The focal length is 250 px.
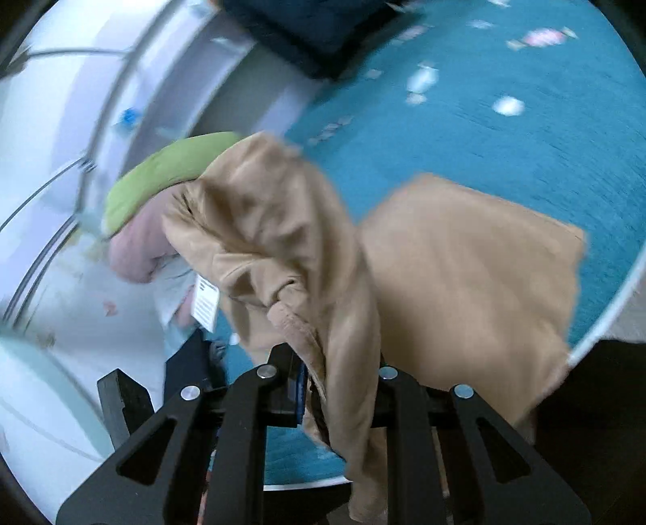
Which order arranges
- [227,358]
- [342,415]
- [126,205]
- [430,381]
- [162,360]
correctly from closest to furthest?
[342,415] → [430,381] → [227,358] → [126,205] → [162,360]

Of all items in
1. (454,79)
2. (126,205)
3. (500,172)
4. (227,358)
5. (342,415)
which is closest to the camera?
(342,415)

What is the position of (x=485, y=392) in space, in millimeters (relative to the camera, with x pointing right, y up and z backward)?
(117, -91, -132)

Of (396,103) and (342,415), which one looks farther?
(396,103)

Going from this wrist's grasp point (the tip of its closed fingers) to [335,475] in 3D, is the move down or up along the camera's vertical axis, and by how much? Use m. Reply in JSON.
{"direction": "down", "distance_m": 0.203}

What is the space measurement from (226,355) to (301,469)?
0.361 meters

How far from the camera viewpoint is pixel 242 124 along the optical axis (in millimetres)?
989

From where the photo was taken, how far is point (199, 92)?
31.22 inches

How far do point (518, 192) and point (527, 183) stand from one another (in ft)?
0.052

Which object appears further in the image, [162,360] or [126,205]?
[162,360]

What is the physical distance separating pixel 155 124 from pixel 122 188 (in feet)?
1.296

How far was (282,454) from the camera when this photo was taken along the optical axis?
0.919ft

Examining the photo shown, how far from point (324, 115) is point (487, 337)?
764mm

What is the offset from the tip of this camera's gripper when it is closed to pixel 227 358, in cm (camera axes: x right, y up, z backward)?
(-22.3, -18.5, -39.8)

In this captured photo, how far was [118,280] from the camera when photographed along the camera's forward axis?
984mm

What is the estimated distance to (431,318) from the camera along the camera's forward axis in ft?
0.600

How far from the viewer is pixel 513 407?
0.113 metres

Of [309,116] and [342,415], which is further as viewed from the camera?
[309,116]

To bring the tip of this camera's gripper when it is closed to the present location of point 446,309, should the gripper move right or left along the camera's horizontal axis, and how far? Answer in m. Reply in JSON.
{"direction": "right", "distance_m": 0.098}

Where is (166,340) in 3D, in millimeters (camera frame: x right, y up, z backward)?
(-702, -342, -929)

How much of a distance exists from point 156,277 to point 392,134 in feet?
2.797

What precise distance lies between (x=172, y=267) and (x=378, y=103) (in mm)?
782

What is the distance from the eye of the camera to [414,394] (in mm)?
61

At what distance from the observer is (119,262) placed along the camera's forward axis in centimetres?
69.1

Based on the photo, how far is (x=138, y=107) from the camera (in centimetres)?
74.0

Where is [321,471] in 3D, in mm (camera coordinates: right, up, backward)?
(0, -248, -223)

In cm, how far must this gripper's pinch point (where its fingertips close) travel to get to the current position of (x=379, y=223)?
18.6
